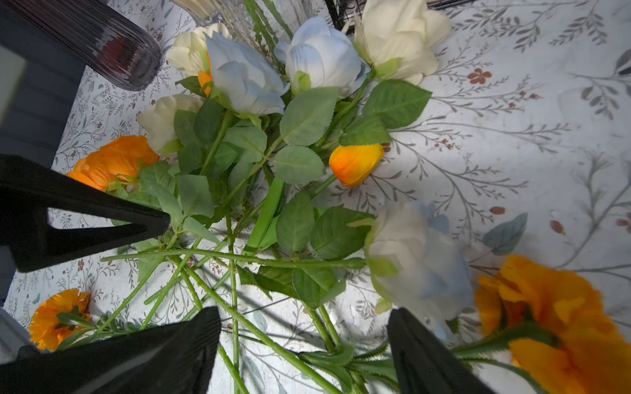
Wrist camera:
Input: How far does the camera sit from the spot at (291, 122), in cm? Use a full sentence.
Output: The spot at (291, 122) lies at roughly 19.7 cm from the camera.
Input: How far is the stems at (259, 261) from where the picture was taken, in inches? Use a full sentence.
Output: From the lens, the stems at (259, 261) is about 7.5 in away.
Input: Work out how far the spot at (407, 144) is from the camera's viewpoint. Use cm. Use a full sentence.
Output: The camera sees the spot at (407, 144) at a depth of 19.5 cm.
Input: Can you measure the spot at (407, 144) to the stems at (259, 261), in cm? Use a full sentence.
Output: The distance from the spot at (407, 144) to the stems at (259, 261) is 16.1 cm.
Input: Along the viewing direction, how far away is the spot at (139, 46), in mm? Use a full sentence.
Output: The spot at (139, 46) is at a depth of 357 mm.
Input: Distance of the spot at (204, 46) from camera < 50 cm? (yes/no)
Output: Yes.
